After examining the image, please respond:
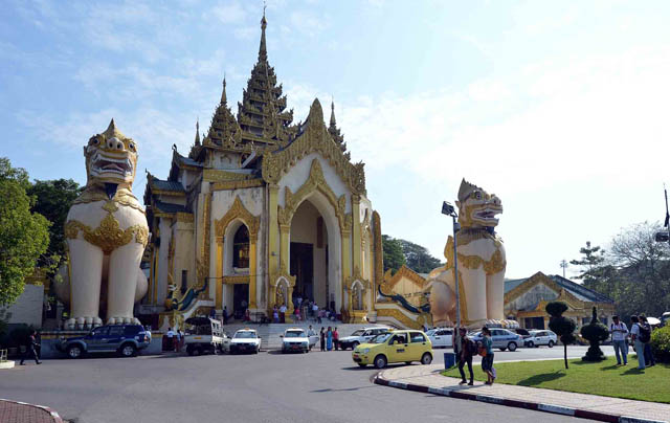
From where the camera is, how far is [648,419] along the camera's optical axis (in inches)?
307

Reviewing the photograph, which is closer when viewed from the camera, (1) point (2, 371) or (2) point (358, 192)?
(1) point (2, 371)

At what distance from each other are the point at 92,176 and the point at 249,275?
1060 centimetres

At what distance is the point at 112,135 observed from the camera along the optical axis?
81.5ft

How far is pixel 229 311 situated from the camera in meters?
32.5

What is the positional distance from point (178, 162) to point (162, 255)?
7023mm

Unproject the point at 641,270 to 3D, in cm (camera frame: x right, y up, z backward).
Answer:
(2376, -459, -4478)

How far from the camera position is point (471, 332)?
91.8 ft

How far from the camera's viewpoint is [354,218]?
116 ft

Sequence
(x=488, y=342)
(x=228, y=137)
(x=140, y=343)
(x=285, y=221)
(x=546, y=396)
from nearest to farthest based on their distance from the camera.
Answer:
(x=546, y=396) → (x=488, y=342) → (x=140, y=343) → (x=285, y=221) → (x=228, y=137)

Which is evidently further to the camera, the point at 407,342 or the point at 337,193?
the point at 337,193

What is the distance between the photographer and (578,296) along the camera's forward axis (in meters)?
40.8

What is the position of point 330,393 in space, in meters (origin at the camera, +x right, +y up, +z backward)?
(-0.09, -3.54, -11.25)

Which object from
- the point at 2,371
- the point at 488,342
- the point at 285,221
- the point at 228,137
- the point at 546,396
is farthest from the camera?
the point at 228,137

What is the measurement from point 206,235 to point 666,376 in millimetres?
25930

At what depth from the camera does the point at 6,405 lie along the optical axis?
370 inches

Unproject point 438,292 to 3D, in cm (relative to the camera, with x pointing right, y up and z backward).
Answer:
(568, -447, -3180)

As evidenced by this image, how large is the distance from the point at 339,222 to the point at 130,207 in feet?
44.4

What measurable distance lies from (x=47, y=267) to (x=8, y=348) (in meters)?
3.89

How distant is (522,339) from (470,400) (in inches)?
721

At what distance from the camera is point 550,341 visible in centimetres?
2930

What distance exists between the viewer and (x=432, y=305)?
3244 centimetres

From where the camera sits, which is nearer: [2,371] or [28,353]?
[2,371]
